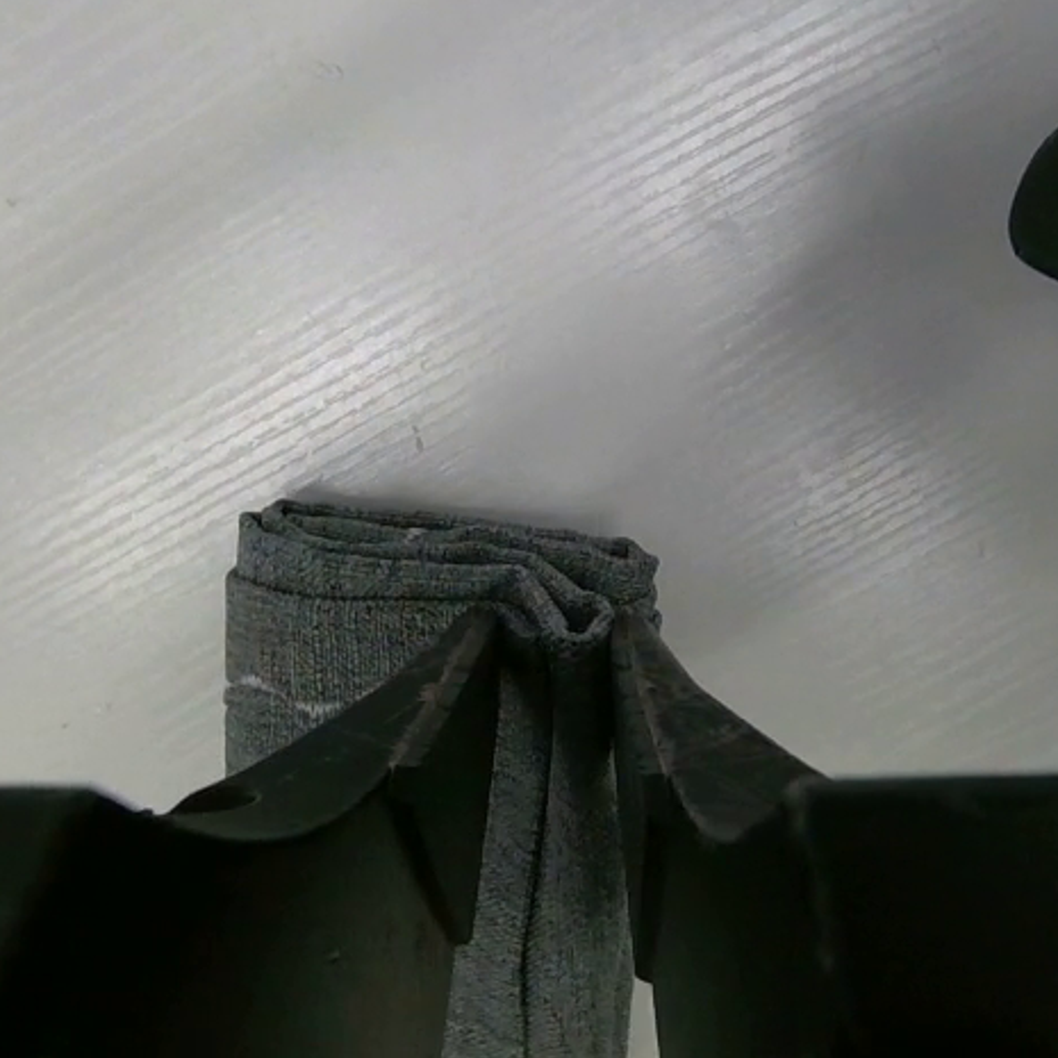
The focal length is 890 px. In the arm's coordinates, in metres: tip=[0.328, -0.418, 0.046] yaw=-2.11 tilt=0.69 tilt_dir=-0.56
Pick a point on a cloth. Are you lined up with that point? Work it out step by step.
Cloth: at (340, 592)
Spot straight below the gripper: (551, 628)
Error right in the image ≈ -0.038 m
Error up in the image ≈ 0.004 m
Image right, in the arm's axes = (cos(yaw), sin(yaw)) = (cos(-2.11), sin(-2.11)) = (-0.513, -0.858)
Image up, in the arm's axes = (-sin(yaw), cos(yaw)) = (0.858, -0.513)
Move = error right · image right + error up · image up = -0.038 · (-0.513, -0.858) + 0.004 · (0.858, -0.513) = (0.023, 0.031) m
New position = tip + move = (0.328, -0.418) + (0.023, 0.031) = (0.351, -0.387) m
Distance to move = √(0.023² + 0.031²) = 0.039 m
Lined up (within 0.02 m)? 0.039 ≥ 0.02, so no
